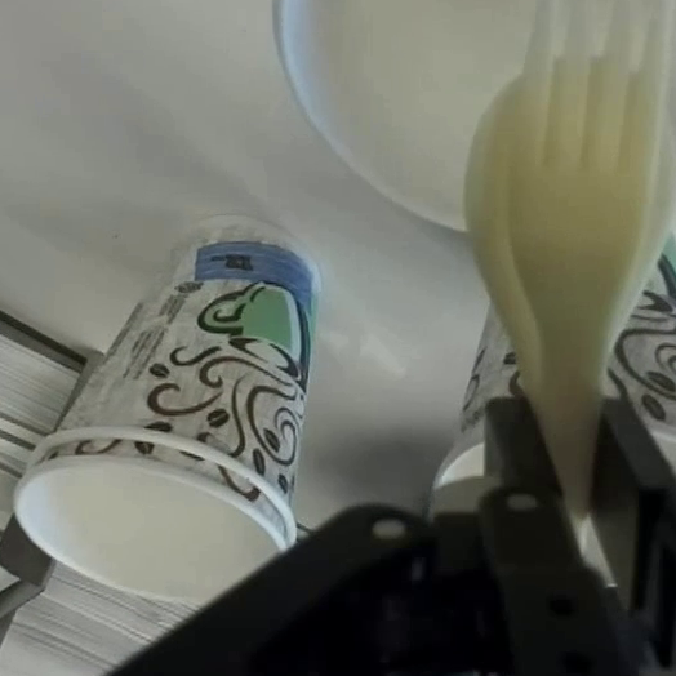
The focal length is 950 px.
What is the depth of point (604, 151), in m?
0.176
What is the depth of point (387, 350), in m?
0.403
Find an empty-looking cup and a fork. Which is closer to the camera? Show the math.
Empty-looking cup: pixel (152, 503), depth ≈ 29.1 cm
Fork: pixel (572, 172), depth ≈ 17.6 cm
Compare the depths: 17.6 < 29.1
Closer to the camera: fork
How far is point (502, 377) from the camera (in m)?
0.268
